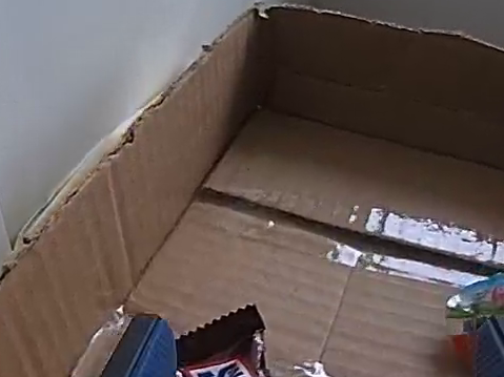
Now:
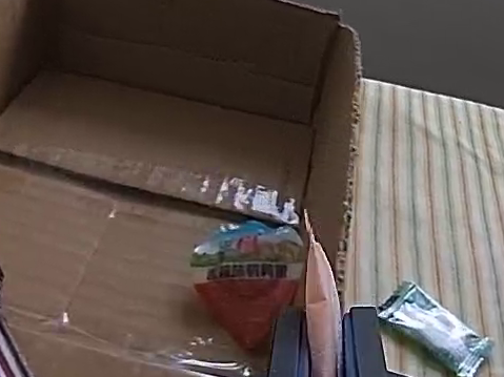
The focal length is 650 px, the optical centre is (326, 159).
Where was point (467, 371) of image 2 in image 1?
out of view
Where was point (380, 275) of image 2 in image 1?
out of view
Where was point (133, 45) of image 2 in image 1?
[353, 91]
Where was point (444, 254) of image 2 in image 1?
out of view
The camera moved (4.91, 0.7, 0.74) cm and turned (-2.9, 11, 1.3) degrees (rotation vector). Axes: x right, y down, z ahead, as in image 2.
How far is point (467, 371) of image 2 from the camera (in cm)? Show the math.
In image 1: out of view, so can't triangulate
Estimated depth ≈ 23.5 cm
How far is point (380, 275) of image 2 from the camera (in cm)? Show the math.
In image 1: out of view, so can't triangulate
Estimated depth ≈ 26.9 cm
